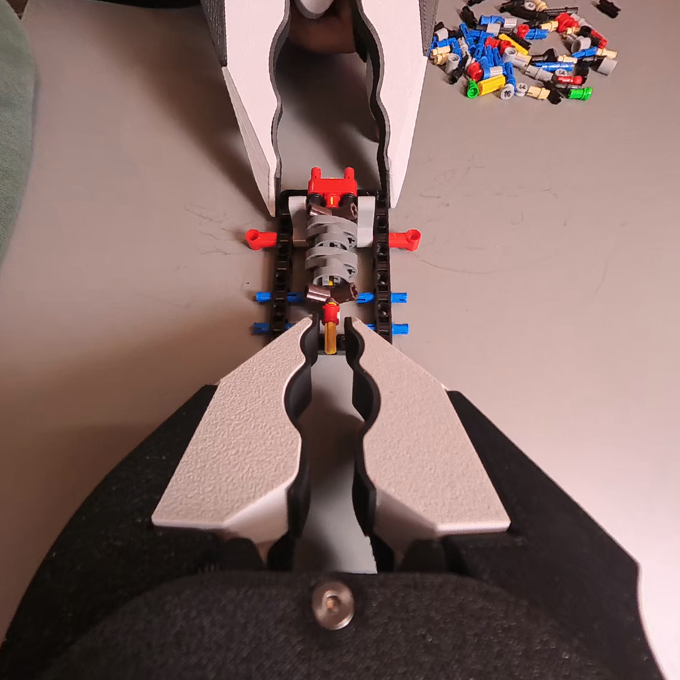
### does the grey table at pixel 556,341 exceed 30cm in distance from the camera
No

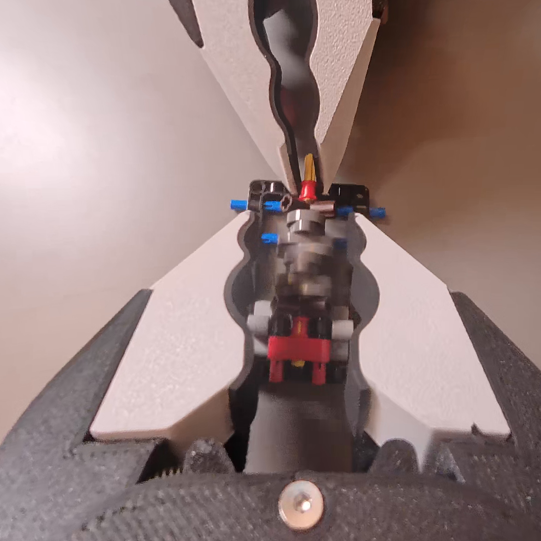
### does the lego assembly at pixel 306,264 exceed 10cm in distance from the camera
Yes

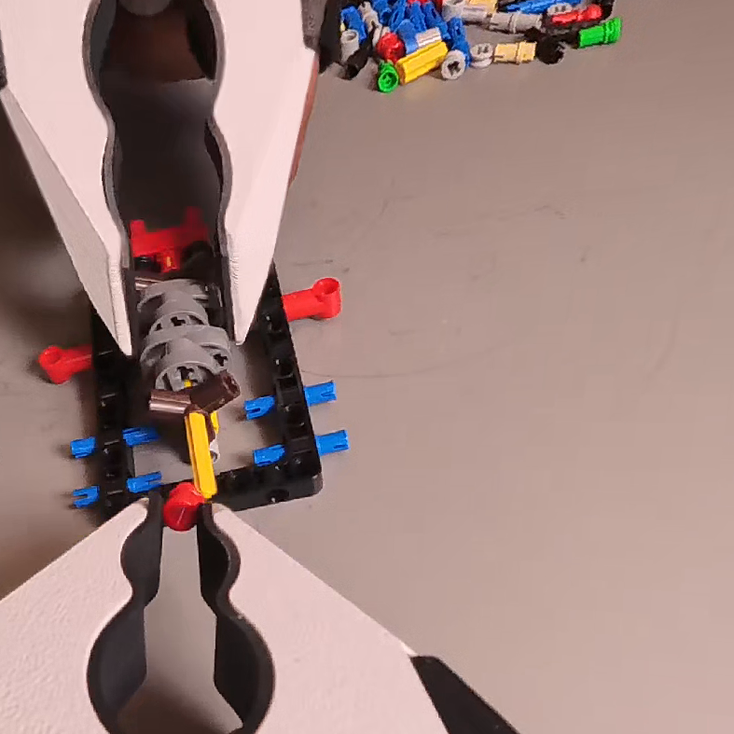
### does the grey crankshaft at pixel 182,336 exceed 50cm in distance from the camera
No

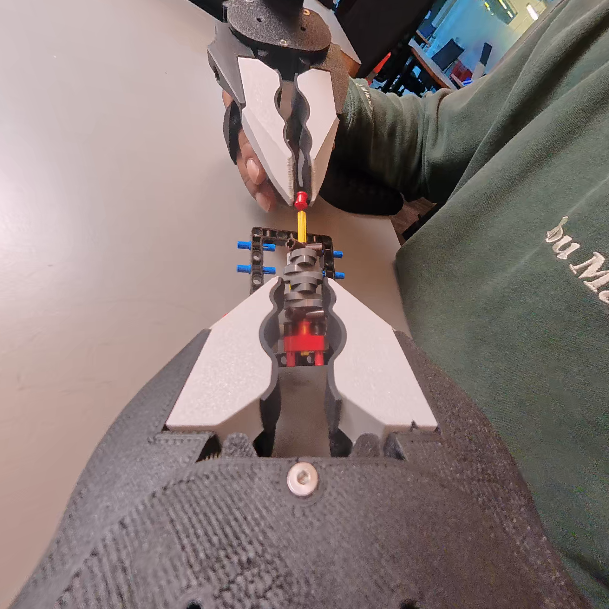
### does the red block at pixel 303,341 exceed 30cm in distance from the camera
No

